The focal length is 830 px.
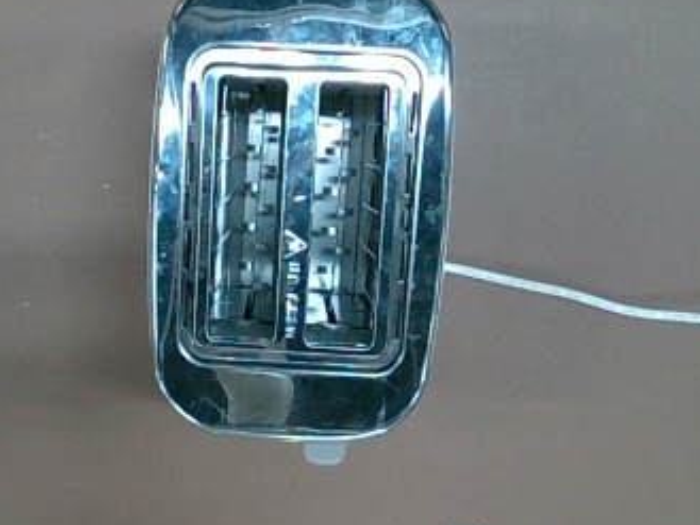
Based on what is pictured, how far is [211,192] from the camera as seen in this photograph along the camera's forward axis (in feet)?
1.406

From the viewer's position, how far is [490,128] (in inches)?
23.91

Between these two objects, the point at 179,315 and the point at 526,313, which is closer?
the point at 179,315

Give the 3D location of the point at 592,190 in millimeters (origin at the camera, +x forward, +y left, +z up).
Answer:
(619, -174, 53)

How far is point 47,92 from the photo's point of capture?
0.579m

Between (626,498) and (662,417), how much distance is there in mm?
68

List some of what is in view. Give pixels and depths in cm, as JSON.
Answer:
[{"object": "toaster", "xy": [298, 251], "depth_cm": 43.3}]

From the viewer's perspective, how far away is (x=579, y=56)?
23.80 inches

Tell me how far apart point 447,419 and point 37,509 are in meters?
0.327

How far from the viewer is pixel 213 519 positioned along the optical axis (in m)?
0.637

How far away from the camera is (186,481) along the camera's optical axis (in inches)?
24.83

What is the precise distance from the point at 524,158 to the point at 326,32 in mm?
246

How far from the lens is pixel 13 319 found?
601 millimetres

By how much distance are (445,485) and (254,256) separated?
0.276 metres

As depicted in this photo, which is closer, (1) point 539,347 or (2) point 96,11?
(2) point 96,11

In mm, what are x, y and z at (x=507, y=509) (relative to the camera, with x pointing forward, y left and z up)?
(651, -119, -189)

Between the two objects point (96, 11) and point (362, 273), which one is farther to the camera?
point (96, 11)

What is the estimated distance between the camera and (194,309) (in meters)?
0.439
